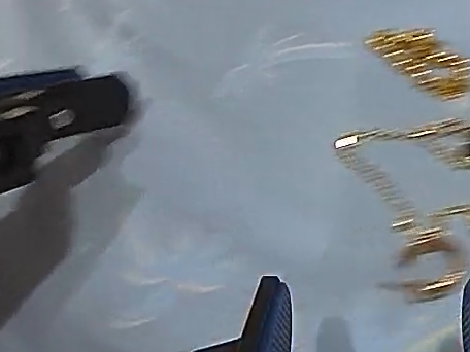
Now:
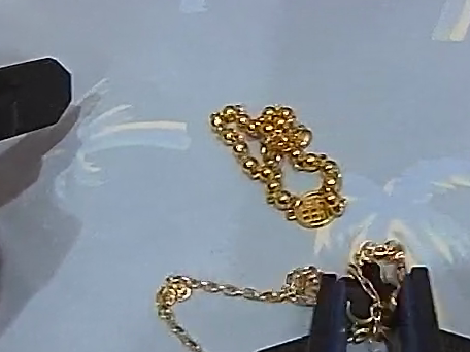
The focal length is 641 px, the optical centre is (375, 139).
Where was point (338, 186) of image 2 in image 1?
[458, 76]
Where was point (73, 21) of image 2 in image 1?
out of view
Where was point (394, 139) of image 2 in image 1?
out of view
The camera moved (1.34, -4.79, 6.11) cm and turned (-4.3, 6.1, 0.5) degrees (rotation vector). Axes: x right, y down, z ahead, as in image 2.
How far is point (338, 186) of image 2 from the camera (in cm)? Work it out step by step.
Same point in image 1: (458, 76)
Lens distortion: small
Without the rotation = (458, 76) rotated by (4.3, -6.1, -0.5) degrees = (389, 27)
Parallax in y = 27 - 186 = -159 px
Pixels from centre = 27 - 139 = -112 px
Depth = (focal length * move down - pixels from centre * move ahead) / parallax = (641 * (-4.79) - (-112) * 6.11) / (-159) = (-3070.39 - (-684.32)) / (-159) = -2386.07 / (-159) = 15.0 cm
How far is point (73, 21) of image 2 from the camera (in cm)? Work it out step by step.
Same point in image 1: out of view, so can't triangulate
Depth by eye ~ 20.6 cm
